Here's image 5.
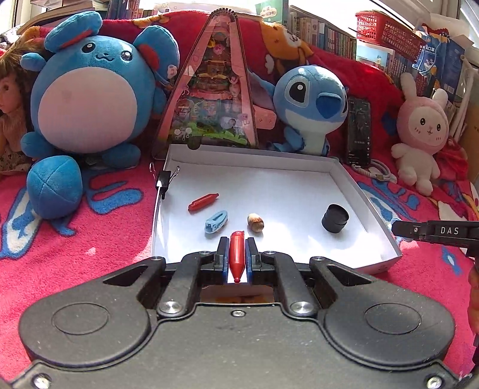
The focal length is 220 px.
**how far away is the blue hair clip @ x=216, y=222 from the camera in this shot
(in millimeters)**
247

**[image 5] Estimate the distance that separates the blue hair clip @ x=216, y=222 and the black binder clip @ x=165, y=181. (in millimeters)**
77

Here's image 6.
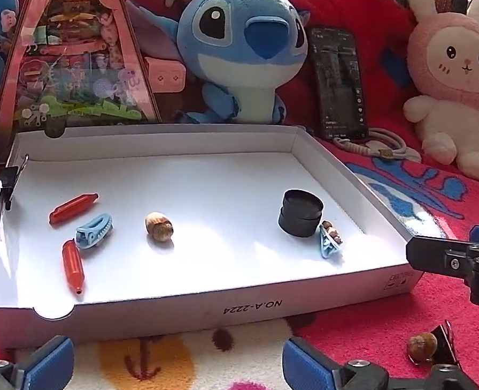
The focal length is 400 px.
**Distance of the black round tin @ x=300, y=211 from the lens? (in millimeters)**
316

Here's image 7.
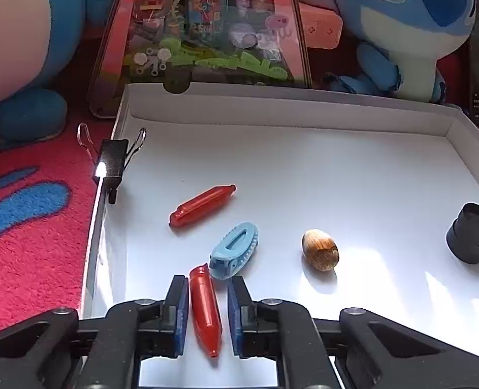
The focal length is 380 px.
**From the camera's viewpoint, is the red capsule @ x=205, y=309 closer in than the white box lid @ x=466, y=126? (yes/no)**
yes

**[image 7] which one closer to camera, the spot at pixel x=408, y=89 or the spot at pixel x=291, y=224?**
spot at pixel x=291, y=224

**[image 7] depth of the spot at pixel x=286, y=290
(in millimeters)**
187

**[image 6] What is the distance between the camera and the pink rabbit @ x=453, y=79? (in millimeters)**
527

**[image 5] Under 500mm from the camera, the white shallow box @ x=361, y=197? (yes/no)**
yes

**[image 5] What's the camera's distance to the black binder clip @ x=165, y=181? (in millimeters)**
252

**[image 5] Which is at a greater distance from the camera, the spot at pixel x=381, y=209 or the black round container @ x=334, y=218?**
spot at pixel x=381, y=209

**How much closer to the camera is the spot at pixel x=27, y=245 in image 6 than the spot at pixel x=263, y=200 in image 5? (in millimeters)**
66

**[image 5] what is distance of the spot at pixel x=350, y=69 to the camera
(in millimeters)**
413

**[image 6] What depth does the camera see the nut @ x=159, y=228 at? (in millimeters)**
274

